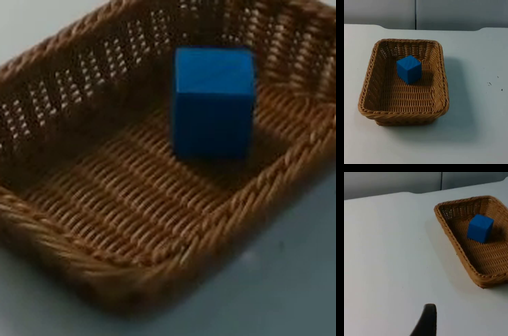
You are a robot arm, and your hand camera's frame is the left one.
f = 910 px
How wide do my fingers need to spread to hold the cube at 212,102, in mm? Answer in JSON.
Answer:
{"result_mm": 51}
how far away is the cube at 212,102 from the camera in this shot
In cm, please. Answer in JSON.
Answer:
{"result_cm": 58.8}
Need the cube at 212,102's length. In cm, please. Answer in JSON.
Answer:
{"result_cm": 7.4}
